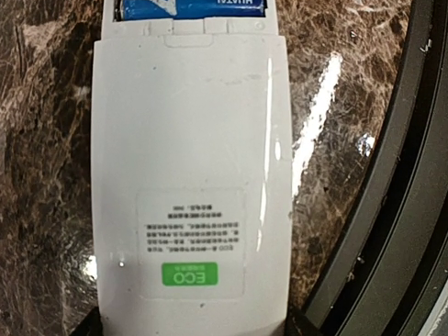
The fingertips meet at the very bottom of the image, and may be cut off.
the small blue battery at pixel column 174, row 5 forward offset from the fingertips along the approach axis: 3 cm
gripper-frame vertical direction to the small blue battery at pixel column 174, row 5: up
